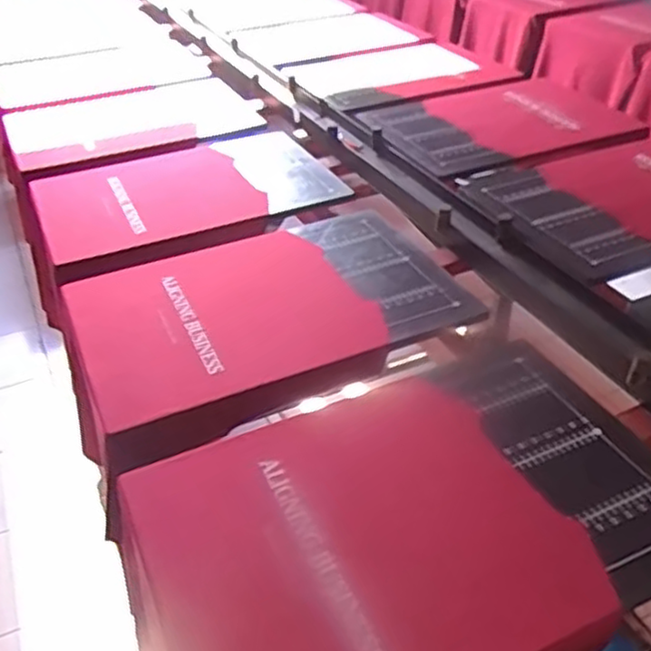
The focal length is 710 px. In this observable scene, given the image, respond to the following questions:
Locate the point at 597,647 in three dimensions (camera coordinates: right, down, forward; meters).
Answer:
(0.267, 0.316, 0.698)

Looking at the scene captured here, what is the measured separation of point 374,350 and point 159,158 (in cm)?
79.0

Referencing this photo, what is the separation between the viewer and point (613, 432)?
881 millimetres

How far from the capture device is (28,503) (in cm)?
173.4

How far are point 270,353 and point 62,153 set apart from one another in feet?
2.372

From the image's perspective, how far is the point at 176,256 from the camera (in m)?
1.228

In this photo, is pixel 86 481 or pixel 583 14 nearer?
pixel 86 481

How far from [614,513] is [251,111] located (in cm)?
141.9

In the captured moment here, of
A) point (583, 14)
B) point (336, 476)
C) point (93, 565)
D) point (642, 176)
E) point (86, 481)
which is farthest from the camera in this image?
point (583, 14)

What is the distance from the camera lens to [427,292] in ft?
3.667

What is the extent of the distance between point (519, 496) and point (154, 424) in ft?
1.506

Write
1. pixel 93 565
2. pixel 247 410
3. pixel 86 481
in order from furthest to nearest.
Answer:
pixel 86 481, pixel 93 565, pixel 247 410

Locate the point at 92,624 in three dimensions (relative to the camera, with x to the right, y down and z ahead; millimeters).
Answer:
(-495, 636, 1518)

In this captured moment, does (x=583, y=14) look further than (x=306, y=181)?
Yes

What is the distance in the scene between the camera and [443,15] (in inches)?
106.46

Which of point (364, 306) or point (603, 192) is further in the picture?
point (603, 192)

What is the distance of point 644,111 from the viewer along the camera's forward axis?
2044 millimetres

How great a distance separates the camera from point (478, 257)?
1202 millimetres

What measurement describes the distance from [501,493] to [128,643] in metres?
1.037

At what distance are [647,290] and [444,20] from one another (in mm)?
1906

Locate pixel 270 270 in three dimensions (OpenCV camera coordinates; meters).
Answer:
(-0.094, -0.094, 1.220)

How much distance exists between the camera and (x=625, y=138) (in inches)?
60.44

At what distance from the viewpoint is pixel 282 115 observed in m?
1.775
